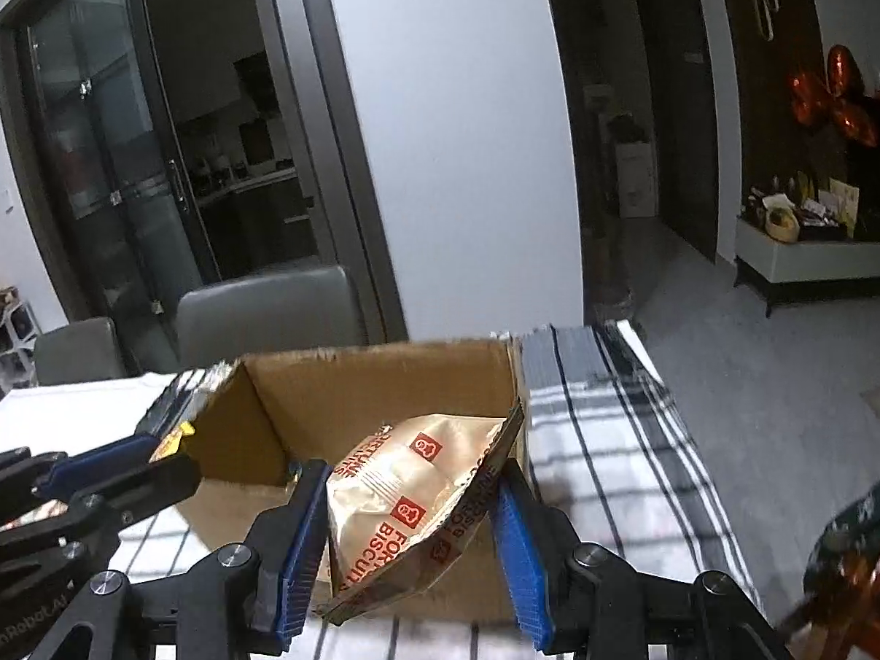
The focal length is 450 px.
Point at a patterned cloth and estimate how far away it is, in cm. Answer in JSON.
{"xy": [612, 451], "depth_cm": 39.3}
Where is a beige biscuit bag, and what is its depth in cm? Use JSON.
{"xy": [410, 497], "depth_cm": 10.1}
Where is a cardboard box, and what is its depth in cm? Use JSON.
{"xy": [300, 405], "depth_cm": 38.3}
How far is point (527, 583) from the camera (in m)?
0.08
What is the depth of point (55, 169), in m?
1.39
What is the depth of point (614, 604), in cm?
6.1
